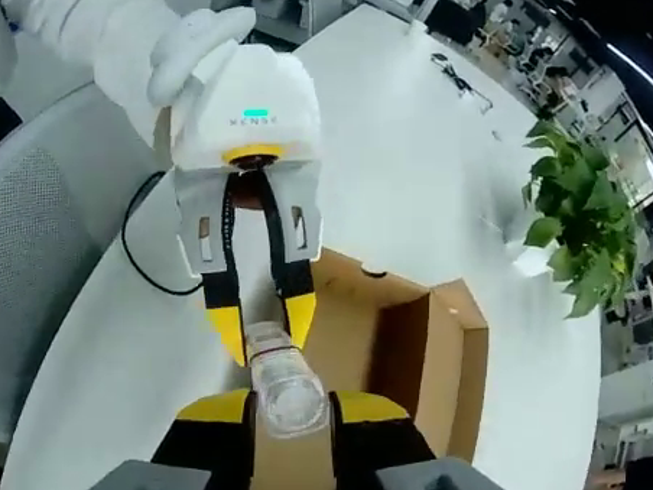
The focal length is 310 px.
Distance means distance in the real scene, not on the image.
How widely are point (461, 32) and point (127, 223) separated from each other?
9.688ft

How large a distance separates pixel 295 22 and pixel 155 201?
252.1 cm

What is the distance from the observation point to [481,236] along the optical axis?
0.560 metres

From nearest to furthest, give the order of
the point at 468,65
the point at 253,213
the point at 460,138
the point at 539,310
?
the point at 253,213 → the point at 539,310 → the point at 460,138 → the point at 468,65

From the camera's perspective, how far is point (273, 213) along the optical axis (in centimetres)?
18.6

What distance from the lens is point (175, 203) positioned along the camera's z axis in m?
0.363

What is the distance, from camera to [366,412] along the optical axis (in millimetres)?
93

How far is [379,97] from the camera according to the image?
66.1 cm

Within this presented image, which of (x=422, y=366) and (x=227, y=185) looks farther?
(x=422, y=366)

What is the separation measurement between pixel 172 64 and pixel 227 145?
0.138ft

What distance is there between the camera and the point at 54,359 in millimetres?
219

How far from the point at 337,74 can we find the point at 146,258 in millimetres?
596

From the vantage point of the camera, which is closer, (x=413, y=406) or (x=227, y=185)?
(x=227, y=185)

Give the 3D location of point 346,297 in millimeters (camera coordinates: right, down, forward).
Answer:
(24, 63, 370)

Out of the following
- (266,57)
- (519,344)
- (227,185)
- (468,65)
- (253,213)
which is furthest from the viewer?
(468,65)

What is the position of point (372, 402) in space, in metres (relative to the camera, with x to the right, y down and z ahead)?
(0.018, 0.056, 0.098)

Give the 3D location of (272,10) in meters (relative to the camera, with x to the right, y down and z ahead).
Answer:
(-0.372, -1.914, 1.908)

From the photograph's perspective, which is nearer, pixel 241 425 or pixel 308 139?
pixel 241 425

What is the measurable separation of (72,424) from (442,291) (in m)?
0.448

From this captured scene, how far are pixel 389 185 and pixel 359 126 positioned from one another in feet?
0.486

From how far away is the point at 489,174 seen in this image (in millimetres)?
692

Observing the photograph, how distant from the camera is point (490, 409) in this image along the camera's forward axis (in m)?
0.390

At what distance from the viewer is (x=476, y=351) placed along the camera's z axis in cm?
38.6
